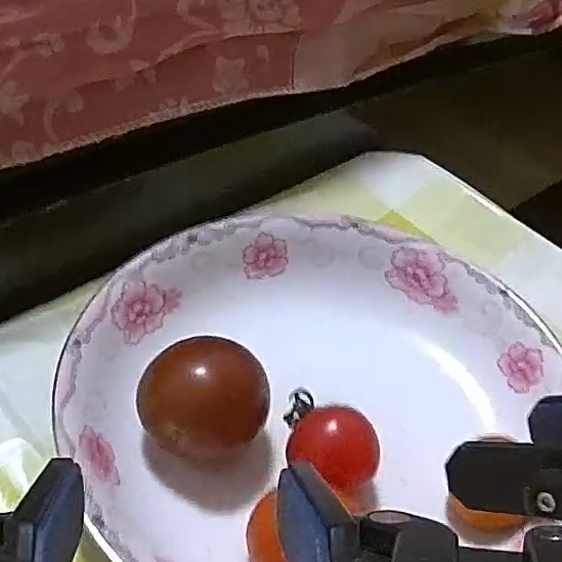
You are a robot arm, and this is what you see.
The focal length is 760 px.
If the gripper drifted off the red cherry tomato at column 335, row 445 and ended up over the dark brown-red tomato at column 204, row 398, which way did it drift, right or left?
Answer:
Left
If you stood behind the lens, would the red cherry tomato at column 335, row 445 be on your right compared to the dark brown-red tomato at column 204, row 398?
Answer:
Yes
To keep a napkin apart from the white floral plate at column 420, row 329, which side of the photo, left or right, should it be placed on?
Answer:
Left
